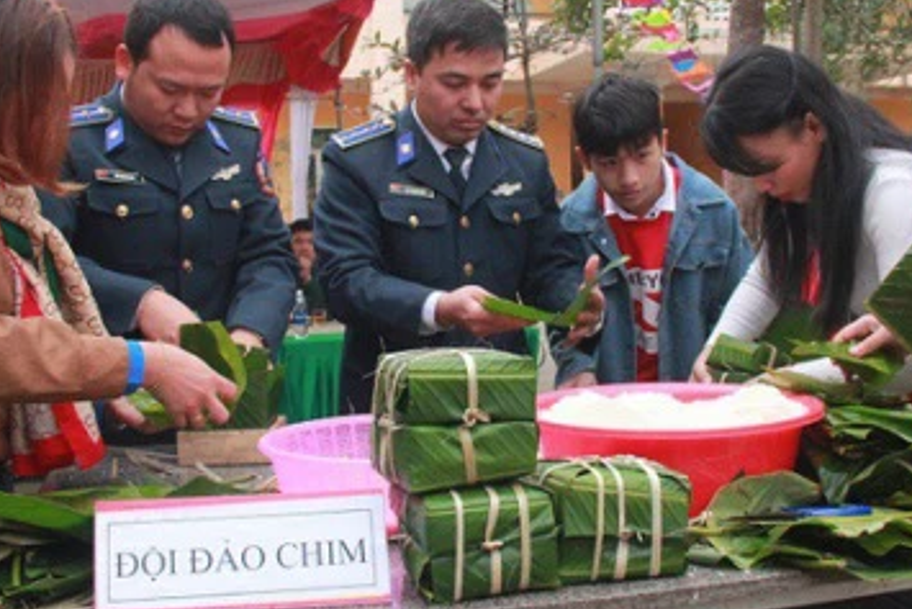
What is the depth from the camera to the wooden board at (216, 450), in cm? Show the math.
Edges: (175, 447), (261, 447)
Actual size across the line of sight ≈ 13.7 cm
Apparent size = 261 − 175 = 86 px
Focal length ≈ 1180 px
Distance = focal length × actual size ÷ apparent size = 1180 × 13.7 ÷ 86 = 188.0 cm
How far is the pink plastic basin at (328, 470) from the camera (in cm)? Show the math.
Edges: (261, 437), (396, 532)
Actual size across the line of sight ≈ 20.8 cm
Apparent size = √((396 − 261)² + (532 − 437)²) = 165 px
Distance = focal length × actual size ÷ apparent size = 1180 × 20.8 ÷ 165 = 148.8 cm
